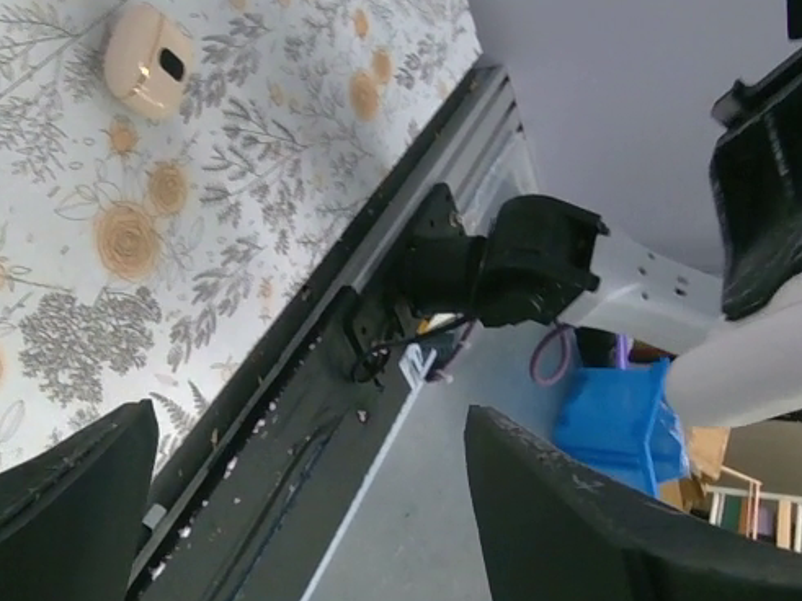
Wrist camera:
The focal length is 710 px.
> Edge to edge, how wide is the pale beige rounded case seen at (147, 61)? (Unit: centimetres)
4.3cm
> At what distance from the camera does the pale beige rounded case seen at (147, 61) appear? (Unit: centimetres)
35.3cm
